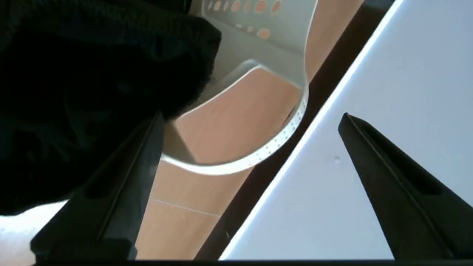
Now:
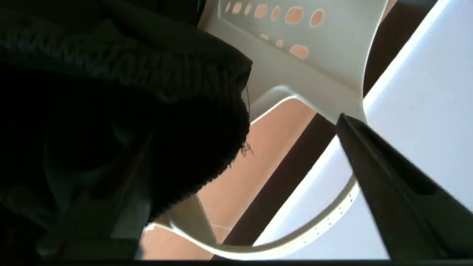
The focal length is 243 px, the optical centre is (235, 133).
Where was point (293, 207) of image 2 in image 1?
[276, 191]
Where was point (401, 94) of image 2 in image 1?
[367, 84]
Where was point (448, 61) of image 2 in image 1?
[403, 54]
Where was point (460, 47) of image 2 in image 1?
[411, 42]
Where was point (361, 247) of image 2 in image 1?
[334, 218]
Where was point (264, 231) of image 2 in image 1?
[250, 216]
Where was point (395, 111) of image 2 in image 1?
[361, 99]
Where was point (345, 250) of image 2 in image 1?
[321, 223]
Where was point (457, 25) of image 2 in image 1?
[409, 24]
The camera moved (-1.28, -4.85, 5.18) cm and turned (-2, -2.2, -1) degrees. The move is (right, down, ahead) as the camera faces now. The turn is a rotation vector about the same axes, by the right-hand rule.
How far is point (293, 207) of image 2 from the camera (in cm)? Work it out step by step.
Same point in image 1: (276, 191)
Lens distortion: small
Without the rotation = (276, 191) rotated by (2, 2.2, 1) degrees = (284, 183)
Disparity in y = 183 - 207 = -24 px
Pixels from centre = 183 - 133 = 50 px
Depth = (focal length · move down - pixels from centre · move ahead) / disparity = (243 · (-4.85) - 50 · 5.18) / (-24) = (-1178.55 - 259) / (-24) = -1437.55 / (-24) = 59.9 cm
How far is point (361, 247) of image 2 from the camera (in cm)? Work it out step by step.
Same point in image 1: (334, 218)
Lens distortion: small
Without the rotation = (334, 218) rotated by (2, 2.2, 1) degrees = (342, 212)
Disparity in y = 212 - 247 = -35 px
Pixels from centre = 212 - 133 = 79 px
Depth = (focal length · move down - pixels from centre · move ahead) / disparity = (243 · (-4.85) - 79 · 5.18) / (-35) = (-1178.55 - 409.22) / (-35) = -1587.77 / (-35) = 45.4 cm
